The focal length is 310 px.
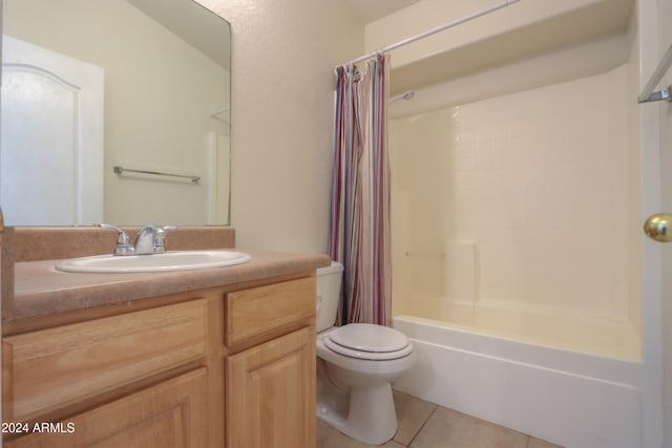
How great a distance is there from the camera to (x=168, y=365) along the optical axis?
0.63 m

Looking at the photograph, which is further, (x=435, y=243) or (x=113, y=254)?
(x=435, y=243)

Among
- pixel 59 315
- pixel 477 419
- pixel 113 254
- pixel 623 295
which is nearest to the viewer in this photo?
pixel 59 315

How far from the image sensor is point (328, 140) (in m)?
1.91

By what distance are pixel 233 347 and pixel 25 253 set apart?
0.64m

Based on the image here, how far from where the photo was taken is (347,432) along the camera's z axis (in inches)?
55.7

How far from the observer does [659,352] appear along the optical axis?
1206 mm

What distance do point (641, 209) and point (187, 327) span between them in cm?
176

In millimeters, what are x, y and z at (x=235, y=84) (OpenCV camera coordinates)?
(-449, -626, 1409)

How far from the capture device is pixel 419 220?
2625mm

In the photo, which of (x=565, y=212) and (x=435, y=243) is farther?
(x=435, y=243)

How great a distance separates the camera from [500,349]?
147cm

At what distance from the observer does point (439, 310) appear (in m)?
2.42

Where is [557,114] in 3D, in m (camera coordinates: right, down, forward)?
(1.46, -0.72, 2.08)

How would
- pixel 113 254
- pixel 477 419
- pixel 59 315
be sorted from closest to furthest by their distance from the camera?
pixel 59 315
pixel 113 254
pixel 477 419

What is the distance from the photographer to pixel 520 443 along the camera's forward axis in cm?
136

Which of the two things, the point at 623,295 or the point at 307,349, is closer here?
the point at 307,349

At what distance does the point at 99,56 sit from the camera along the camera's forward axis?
3.37 feet

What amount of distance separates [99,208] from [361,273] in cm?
119

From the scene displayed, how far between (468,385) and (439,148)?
172 cm

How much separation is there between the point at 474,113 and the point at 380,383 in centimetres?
201

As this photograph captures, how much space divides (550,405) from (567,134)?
1640 millimetres

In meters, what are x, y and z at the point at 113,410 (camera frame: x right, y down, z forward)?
(-0.40, 0.33, 0.56)
